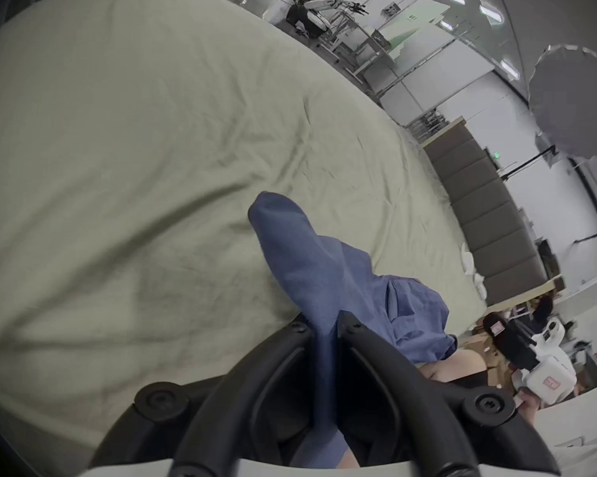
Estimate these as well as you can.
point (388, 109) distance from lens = 2825 millimetres.
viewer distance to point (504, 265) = 788 millimetres.
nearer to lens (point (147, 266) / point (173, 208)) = Point (147, 266).
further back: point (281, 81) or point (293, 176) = Point (281, 81).
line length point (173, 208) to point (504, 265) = 1300 millimetres.
